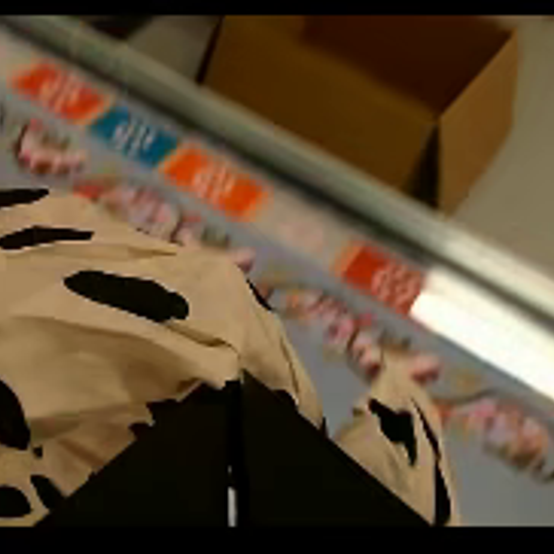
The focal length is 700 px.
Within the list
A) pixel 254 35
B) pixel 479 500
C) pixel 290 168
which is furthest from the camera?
pixel 254 35

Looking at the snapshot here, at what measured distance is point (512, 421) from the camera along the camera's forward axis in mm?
844

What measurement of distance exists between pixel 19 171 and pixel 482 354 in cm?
67.0

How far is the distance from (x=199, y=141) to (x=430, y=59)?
3.550ft

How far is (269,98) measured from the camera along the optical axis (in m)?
1.890

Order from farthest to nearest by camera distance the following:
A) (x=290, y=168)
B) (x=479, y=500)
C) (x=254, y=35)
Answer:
(x=254, y=35) > (x=290, y=168) > (x=479, y=500)

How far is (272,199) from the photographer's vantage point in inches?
40.80

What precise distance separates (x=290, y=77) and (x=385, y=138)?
29.2 cm

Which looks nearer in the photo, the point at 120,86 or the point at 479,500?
the point at 479,500

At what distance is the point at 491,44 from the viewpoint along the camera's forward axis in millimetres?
1860

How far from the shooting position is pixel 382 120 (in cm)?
177.0

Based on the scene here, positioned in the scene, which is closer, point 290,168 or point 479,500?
point 479,500

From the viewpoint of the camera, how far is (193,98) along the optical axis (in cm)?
109.1

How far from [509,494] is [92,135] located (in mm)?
748

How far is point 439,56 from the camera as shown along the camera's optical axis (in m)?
1.934

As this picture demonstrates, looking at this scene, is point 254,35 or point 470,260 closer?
point 470,260

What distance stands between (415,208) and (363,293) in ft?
0.560

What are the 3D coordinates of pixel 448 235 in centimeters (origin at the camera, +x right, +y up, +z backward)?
(24.1, 5.7, -100.6)

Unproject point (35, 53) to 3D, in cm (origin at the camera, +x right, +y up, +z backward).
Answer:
(-40.1, 37.1, -115.1)

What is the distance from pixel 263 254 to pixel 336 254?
105 mm

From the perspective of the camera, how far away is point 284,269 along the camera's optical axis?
0.944 meters

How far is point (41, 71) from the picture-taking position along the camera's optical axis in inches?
44.00

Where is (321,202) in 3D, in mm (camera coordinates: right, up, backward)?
(65, 111, -1055)
